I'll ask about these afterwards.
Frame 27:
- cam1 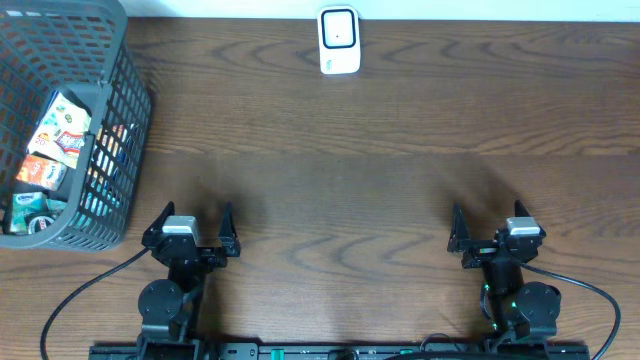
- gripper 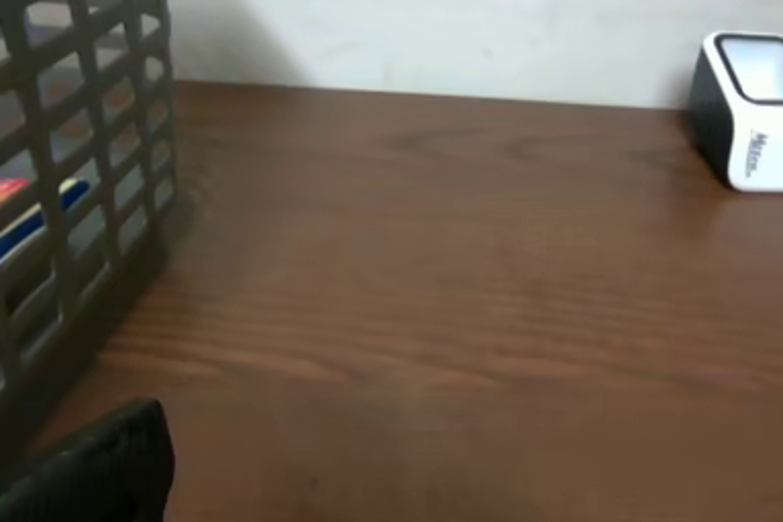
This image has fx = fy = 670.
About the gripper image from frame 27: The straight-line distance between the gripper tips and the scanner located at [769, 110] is 17.4 inches.
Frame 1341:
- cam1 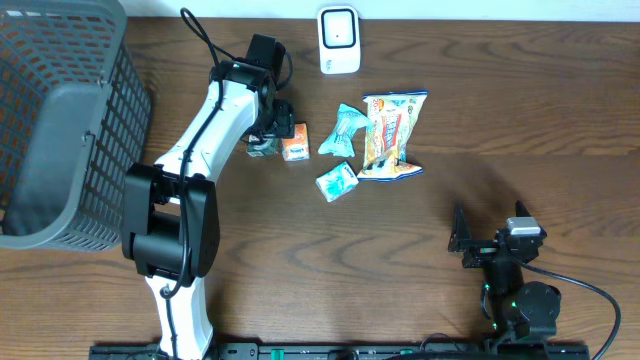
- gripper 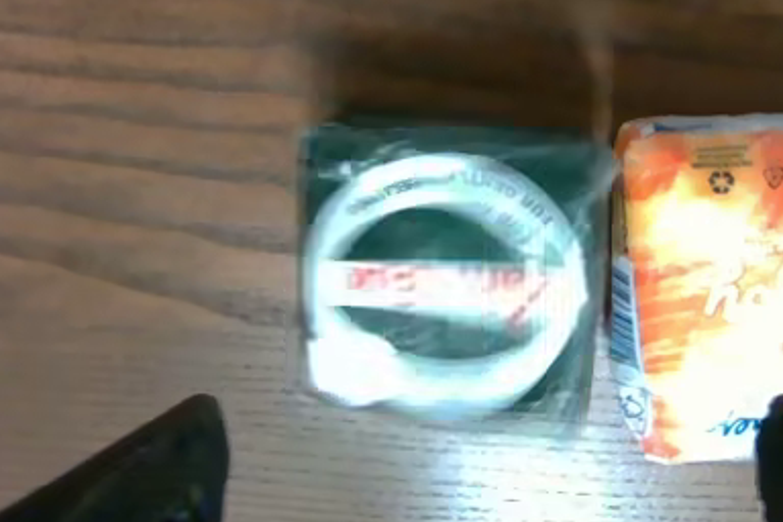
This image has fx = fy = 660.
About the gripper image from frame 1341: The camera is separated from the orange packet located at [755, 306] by 5.1 inches.
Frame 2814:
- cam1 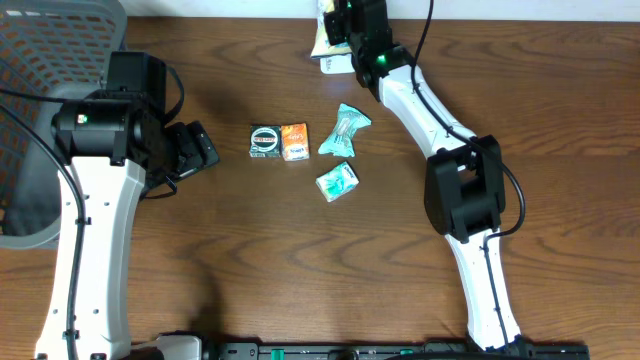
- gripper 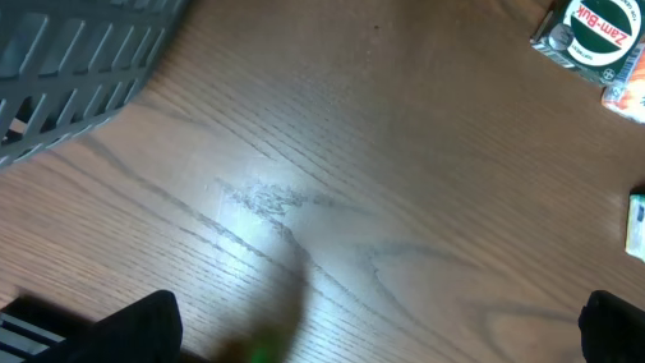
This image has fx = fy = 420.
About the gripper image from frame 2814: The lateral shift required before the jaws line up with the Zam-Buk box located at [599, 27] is 6.1 inches right.
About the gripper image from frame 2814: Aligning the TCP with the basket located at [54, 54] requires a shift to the left.
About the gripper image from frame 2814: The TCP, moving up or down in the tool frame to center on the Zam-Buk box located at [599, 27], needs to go 1.4 inches up.
